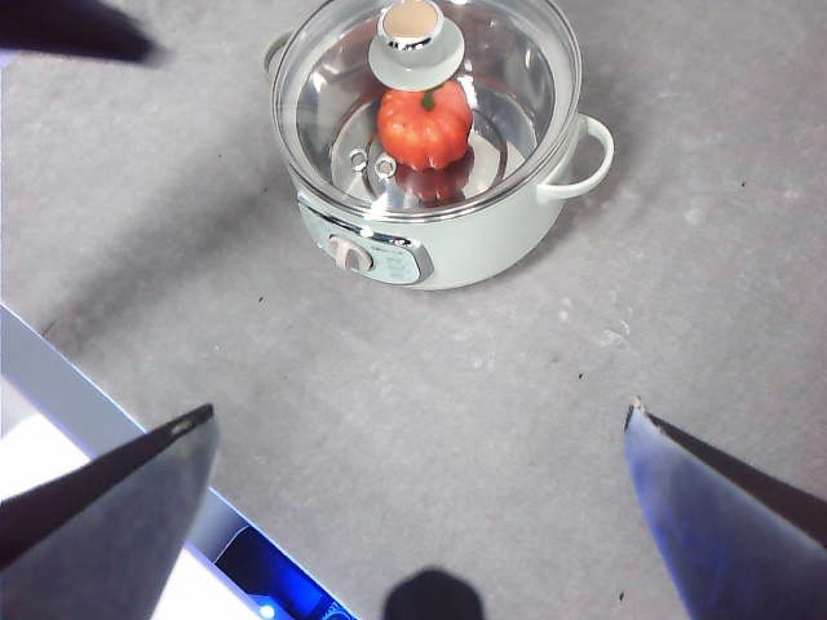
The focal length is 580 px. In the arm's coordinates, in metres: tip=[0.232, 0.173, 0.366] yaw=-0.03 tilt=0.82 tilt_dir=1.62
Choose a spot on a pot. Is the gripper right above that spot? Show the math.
Pot: pixel (418, 229)
Spot straight below the gripper: (458, 540)
Error right in the picture ≈ -0.023 m
Error up in the picture ≈ 0.197 m
Picture right, in the arm's axes = (cos(yaw), sin(yaw)) = (cos(-0.03), sin(-0.03)) = (1.000, -0.030)
Picture up, in the arm's axes = (-sin(yaw), cos(yaw)) = (0.030, 1.000)
Move = error right · picture right + error up · picture up = -0.023 · (1.000, -0.030) + 0.197 · (0.030, 1.000) = (-0.017, 0.198) m
New position = tip + move = (0.232, 0.173) + (-0.017, 0.198) = (0.215, 0.371) m
Length of the move = √((-0.017)² + 0.198²) = 0.199 m
Lined up (within 0.02 m)? 0.199 ≥ 0.02, so no
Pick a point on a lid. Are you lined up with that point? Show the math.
Lid: pixel (420, 109)
Spot straight below the gripper: (458, 540)
Error right in the picture ≈ -0.022 m
Error up in the picture ≈ 0.315 m
Picture right, in the arm's axes = (cos(yaw), sin(yaw)) = (cos(-0.03), sin(-0.03)) = (1.000, -0.030)
Picture up, in the arm's axes = (-sin(yaw), cos(yaw)) = (0.030, 1.000)
Move = error right · picture right + error up · picture up = -0.022 · (1.000, -0.030) + 0.315 · (0.030, 1.000) = (-0.013, 0.316) m
New position = tip + move = (0.232, 0.173) + (-0.013, 0.316) = (0.219, 0.489) m
Length of the move = √((-0.013)² + 0.316²) = 0.316 m
Lined up (within 0.02 m)? 0.316 ≥ 0.02, so no
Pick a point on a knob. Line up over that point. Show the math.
Knob: pixel (352, 257)
Spot straight below the gripper: (458, 540)
Error right in the picture ≈ -0.078 m
Error up in the picture ≈ 0.200 m
Picture right, in the arm's axes = (cos(yaw), sin(yaw)) = (cos(-0.03), sin(-0.03)) = (1.000, -0.030)
Picture up, in the arm's axes = (-sin(yaw), cos(yaw)) = (0.030, 1.000)
Move = error right · picture right + error up · picture up = -0.078 · (1.000, -0.030) + 0.200 · (0.030, 1.000) = (-0.072, 0.202) m
New position = tip + move = (0.232, 0.173) + (-0.072, 0.202) = (0.160, 0.375) m
Length of the move = √((-0.072)² + 0.202²) = 0.214 m
Lined up before moving (within 0.02 m)? 0.214 ≥ 0.02, so no
